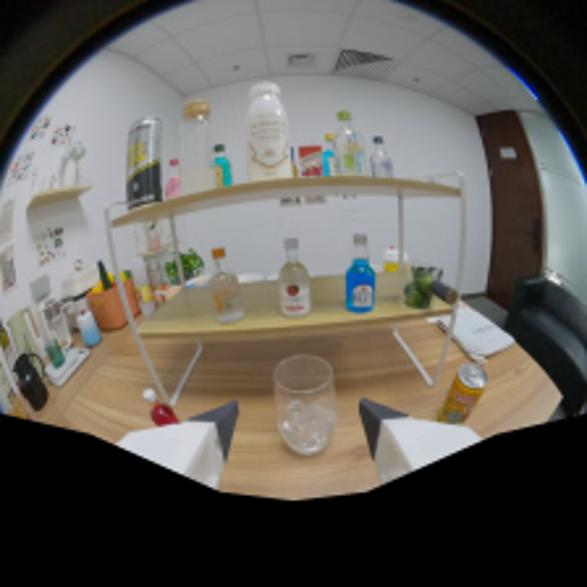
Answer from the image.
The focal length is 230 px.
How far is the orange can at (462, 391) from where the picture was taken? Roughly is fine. Somewhere near 21 cm.
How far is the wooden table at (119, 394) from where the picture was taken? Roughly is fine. Somewhere near 35 cm.
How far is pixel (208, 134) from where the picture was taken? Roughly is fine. Somewhere near 22 cm.
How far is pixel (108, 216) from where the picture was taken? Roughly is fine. Somewhere near 21 cm.
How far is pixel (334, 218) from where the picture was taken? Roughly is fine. Somewhere near 197 cm.
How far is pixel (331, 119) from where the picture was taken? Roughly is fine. Somewhere near 163 cm.
